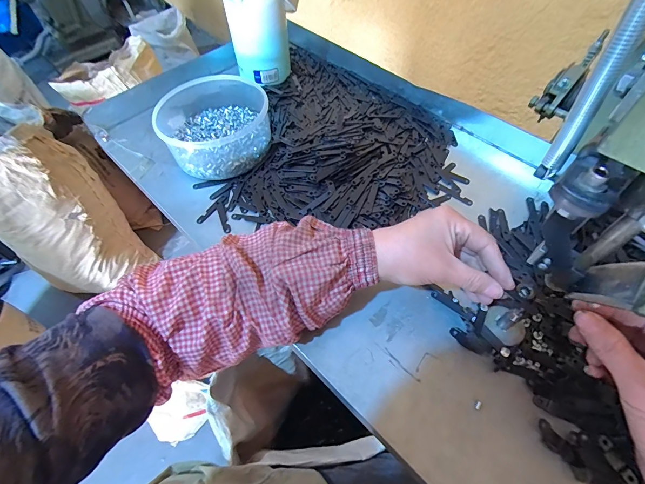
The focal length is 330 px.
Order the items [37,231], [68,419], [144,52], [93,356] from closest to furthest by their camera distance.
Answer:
[68,419], [93,356], [37,231], [144,52]

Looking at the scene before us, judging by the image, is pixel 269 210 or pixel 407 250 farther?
pixel 269 210

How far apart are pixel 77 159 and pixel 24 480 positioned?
1090 mm

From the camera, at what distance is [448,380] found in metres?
0.303

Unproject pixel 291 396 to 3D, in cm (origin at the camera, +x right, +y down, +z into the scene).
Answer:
(-8.5, 42.9, 90.4)

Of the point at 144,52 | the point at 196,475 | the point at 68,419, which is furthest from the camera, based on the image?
the point at 144,52

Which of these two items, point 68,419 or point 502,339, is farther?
point 502,339

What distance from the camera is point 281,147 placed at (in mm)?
456

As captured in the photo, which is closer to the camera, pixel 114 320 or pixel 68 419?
pixel 68 419

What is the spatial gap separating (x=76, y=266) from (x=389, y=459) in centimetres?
111.9

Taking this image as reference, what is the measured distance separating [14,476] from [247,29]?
556 millimetres

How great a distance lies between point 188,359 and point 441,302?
9.92 inches

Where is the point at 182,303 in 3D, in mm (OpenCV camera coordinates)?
(-117, 52, 273)

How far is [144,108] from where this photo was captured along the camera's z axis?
53.9 centimetres

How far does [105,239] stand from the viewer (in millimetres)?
1151

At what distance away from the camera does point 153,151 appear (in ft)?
1.620

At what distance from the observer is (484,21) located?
103.5cm

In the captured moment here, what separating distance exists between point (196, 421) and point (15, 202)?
0.791m

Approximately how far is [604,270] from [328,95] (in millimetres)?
458

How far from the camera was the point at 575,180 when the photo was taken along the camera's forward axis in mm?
163

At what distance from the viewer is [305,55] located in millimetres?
620

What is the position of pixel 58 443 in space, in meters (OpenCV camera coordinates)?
(-0.159, 0.121, 0.196)

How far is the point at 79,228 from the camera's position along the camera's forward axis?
3.314ft
